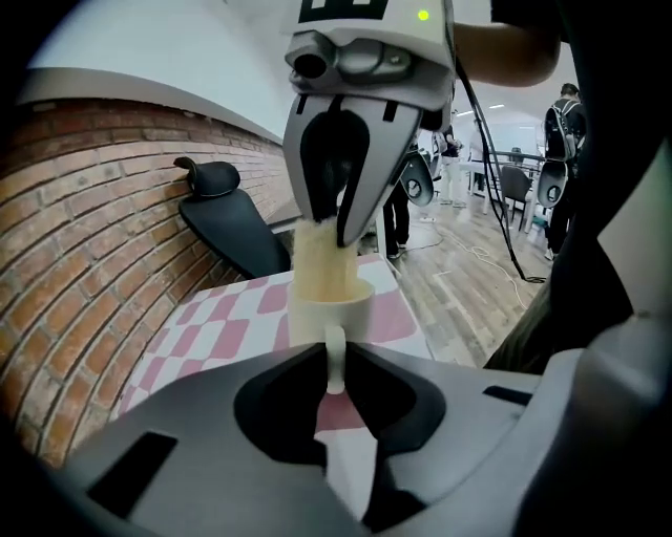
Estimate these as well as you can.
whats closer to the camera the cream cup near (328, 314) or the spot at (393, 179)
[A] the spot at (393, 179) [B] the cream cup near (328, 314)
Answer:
A
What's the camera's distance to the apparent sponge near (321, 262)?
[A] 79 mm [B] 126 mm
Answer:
B
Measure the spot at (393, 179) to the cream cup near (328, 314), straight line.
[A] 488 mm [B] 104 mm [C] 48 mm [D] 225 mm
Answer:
B
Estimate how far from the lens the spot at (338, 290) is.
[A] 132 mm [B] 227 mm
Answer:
A
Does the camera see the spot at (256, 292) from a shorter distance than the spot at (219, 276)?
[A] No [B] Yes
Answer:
B
